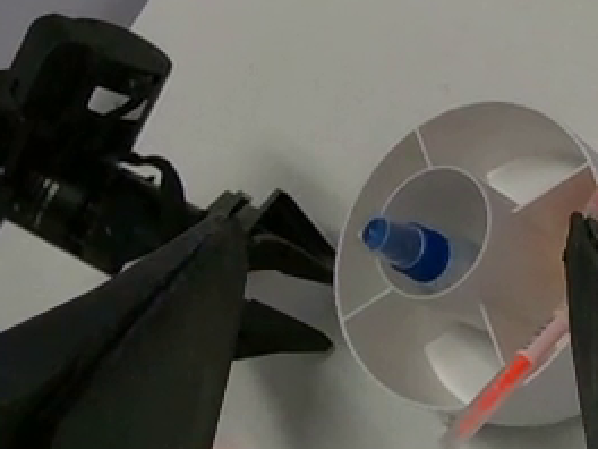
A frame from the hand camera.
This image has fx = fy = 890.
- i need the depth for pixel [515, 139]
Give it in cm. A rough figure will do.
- 46 centimetres
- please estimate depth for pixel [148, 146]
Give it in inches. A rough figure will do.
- 31 inches
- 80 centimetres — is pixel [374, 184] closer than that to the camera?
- Yes
